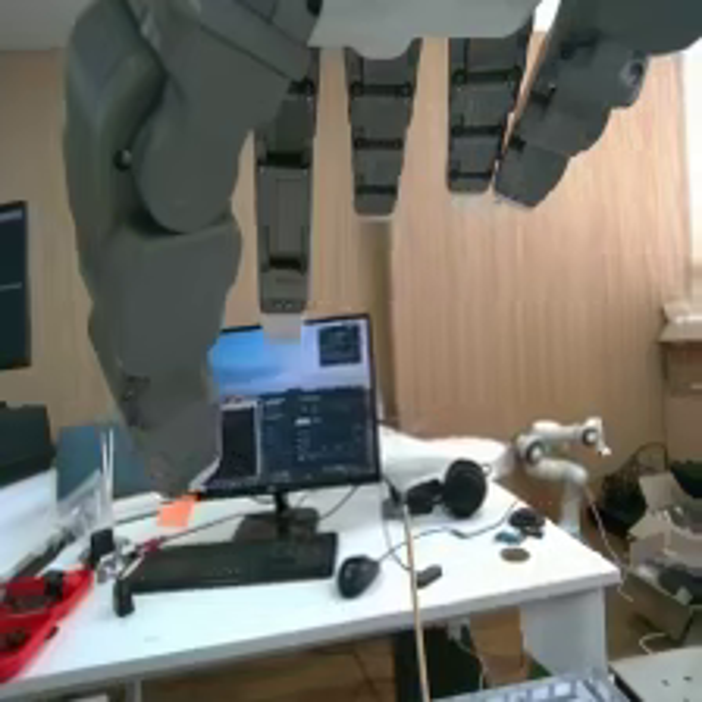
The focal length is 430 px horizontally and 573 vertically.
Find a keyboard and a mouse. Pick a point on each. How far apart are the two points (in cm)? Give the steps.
Keyboard: pixel (230, 565), depth ≈ 89.7 cm
Mouse: pixel (355, 575), depth ≈ 78.4 cm
Offset in the image plane ≈ 26.4 cm
Depth offset = 89.7 − 78.4 = 11.3 cm
Straight-line distance = √(offset in the image plane² + depth offset²) = √(26.4² + 11.3²) = 28.7 cm
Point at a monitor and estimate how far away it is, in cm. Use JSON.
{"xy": [302, 412], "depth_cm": 108.7}
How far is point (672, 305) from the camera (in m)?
2.971
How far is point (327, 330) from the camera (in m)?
1.108
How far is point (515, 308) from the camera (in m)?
2.772
